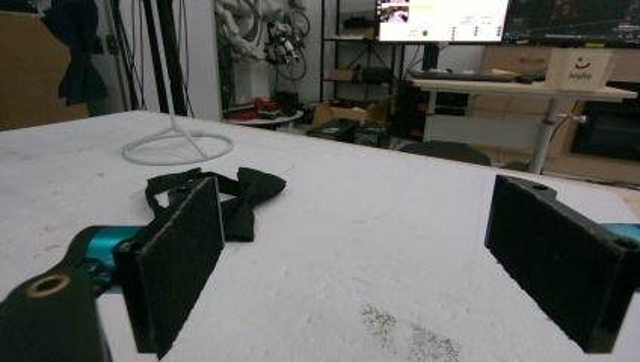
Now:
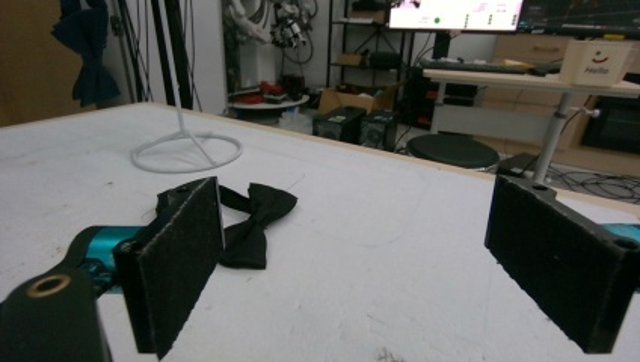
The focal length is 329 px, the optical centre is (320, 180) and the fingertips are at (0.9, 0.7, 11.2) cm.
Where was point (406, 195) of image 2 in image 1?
[394, 179]
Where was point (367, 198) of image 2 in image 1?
[355, 183]
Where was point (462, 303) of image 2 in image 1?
[448, 267]
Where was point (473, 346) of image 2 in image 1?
[457, 301]
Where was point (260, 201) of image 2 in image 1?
[248, 182]
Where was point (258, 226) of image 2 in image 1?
[246, 204]
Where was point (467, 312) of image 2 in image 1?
[452, 274]
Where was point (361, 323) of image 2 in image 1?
[347, 285]
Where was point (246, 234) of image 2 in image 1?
[235, 210]
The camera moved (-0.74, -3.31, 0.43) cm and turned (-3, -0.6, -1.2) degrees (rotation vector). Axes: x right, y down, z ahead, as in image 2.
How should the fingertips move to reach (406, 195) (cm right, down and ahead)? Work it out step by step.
Same point in image 1: (394, 179)
Lens distortion: small
Without the rotation = (394, 179) rotated by (3, 0.6, 1.2) degrees = (398, 163)
Parallax in y = 163 - 195 = -32 px
Pixels from centre = 163 - 180 = -17 px
Depth = (focal length * move down - pixels from centre * move ahead) / parallax = (329 * (-3.31) - (-17) * 0.43) / (-32) = (-1088.99 - (-7.31)) / (-32) = -1081.68 / (-32) = 33.8 cm
Right of the camera = (x - centre x) * depth / focal length = (406 - 320) * 33.8 / 329 = 8.8 cm
Down from the camera = (y - centre y) * depth / focal length = (195 - 180) * 33.8 / 329 = 1.5 cm
From the fingertips = (right, down, depth) - fingertips = (8.8, 1.5, 33.8) - (0.9, 0.7, 11.2) = (7.9, 0.8, 22.6) cm
Between the fingers? no
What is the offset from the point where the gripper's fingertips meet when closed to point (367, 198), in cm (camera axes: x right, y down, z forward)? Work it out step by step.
Same point in image 1: (355, 183)
Lens distortion: small
Without the rotation = (355, 183) rotated by (3, 0.6, 1.2) degrees = (359, 167)
Parallax in y = 167 - 198 = -31 px
Pixels from centre = 167 - 180 = -13 px
Depth = (focal length * move down - pixels from centre * move ahead) / parallax = (329 * (-3.31) - (-13) * 0.43) / (-31) = (-1088.99 - (-5.59)) / (-31) = -1083.4 / (-31) = 34.9 cm
Right of the camera = (x - centre x) * depth / focal length = (367 - 320) * 34.9 / 329 = 5.0 cm
Down from the camera = (y - centre y) * depth / focal length = (198 - 180) * 34.9 / 329 = 1.9 cm
From the fingertips = (right, down, depth) - fingertips = (5.0, 1.9, 34.9) - (0.9, 0.7, 11.2) = (4.1, 1.2, 23.7) cm
Between the fingers? no
